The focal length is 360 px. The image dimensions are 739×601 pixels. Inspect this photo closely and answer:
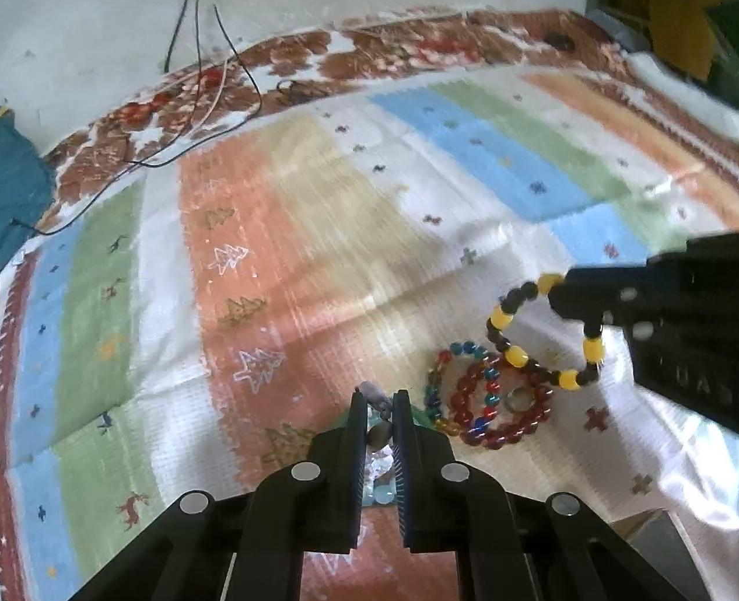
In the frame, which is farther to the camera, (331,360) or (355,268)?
(355,268)

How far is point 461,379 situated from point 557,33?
3.450 feet

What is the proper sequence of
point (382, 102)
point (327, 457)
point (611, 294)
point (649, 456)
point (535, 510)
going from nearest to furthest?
point (535, 510)
point (327, 457)
point (611, 294)
point (649, 456)
point (382, 102)

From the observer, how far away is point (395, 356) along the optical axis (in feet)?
0.833

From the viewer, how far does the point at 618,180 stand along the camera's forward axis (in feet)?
1.201

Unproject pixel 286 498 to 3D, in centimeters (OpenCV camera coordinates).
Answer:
(-1.8, 4.2, 6.6)

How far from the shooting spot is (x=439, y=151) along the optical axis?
410mm

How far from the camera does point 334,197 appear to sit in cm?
36.8

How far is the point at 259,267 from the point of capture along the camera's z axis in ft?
1.043

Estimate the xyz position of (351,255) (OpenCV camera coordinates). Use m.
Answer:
(-0.016, -0.039, 0.314)

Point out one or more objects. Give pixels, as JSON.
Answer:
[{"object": "pale pink-and-white bead bracelet", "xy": [379, 465]}, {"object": "multicoloured bead bracelet", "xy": [439, 375]}, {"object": "cardboard box", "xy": [658, 551]}, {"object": "dark red bead bracelet", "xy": [507, 434]}]

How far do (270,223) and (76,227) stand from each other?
373mm

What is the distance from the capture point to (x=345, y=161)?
40.8cm

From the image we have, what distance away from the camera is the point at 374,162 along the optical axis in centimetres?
40.3

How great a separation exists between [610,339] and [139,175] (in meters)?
0.649

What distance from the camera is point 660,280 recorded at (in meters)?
0.107

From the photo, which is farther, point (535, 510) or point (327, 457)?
point (327, 457)

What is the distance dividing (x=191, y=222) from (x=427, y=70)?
552 mm
